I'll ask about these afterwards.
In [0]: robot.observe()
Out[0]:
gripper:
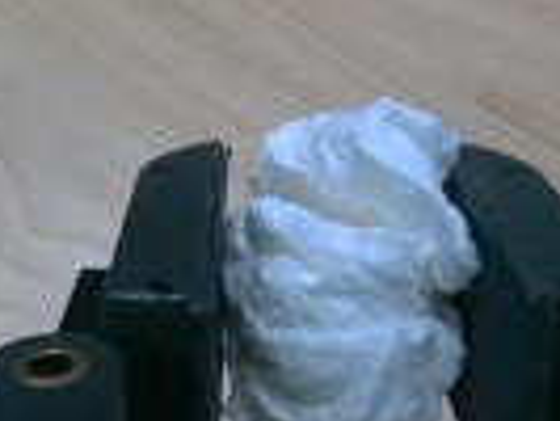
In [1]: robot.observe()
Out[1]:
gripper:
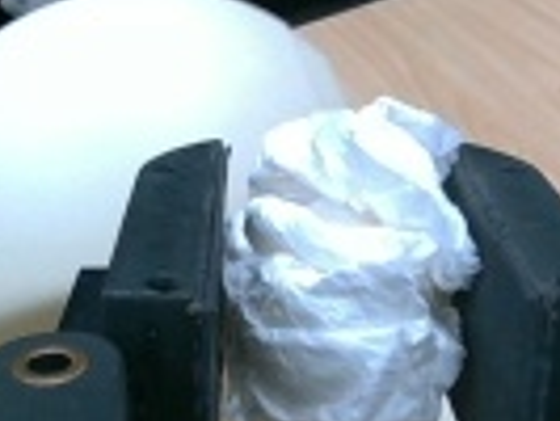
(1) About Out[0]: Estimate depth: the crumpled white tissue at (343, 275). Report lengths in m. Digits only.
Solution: 0.087
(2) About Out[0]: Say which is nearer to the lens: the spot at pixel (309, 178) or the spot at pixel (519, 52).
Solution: spot at pixel (309, 178)
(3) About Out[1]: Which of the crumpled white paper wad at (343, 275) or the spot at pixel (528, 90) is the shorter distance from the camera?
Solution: crumpled white paper wad at (343, 275)
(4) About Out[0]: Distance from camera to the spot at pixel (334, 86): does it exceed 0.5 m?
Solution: nope
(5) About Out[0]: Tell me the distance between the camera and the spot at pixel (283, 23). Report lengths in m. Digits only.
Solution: 0.280
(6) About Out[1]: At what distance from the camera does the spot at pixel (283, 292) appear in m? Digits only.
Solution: 0.087
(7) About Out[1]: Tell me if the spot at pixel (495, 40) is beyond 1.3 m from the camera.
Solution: nope
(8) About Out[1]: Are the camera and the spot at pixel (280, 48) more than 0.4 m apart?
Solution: nope
